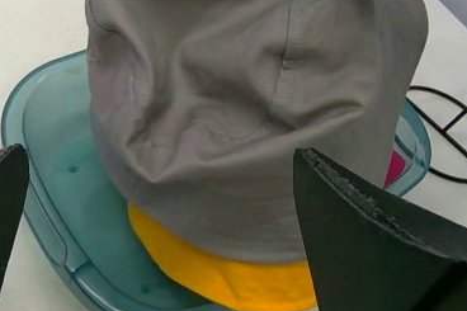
[request] How far does the arm still need to advance before the fingertips are even with the yellow-orange cloth hat seen at x=218, y=268? Measure in centimeters.
[reply] Around 3.2 centimetres to go.
[request] Sideways, where's the yellow-orange cloth hat seen at x=218, y=268 compared to the fingertips? Measure in centimeters.
[reply] Just about 2.9 centimetres to the right.
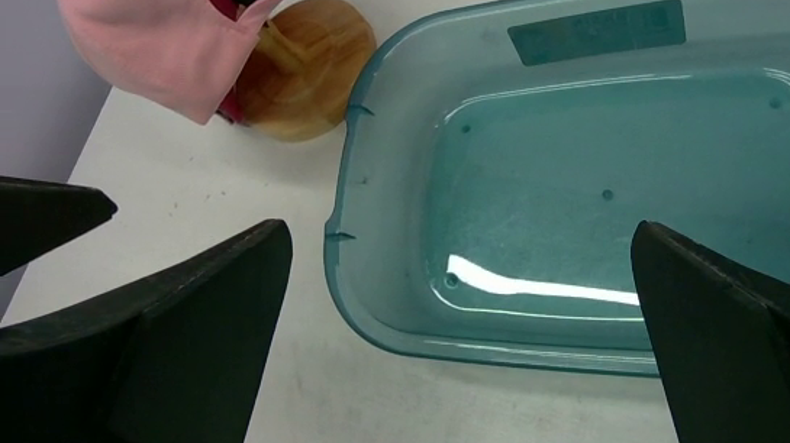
[request] How far does the arm still need to advance before the fingertips are even with the wooden stand seen at x=302, y=68? Measure in centimeters.
[reply] Around 33.5 centimetres to go.
[request] Sideways, where's the wooden stand seen at x=302, y=68 compared to the fingertips? Measure in centimeters.
[reply] Just about 15.0 centimetres to the left.
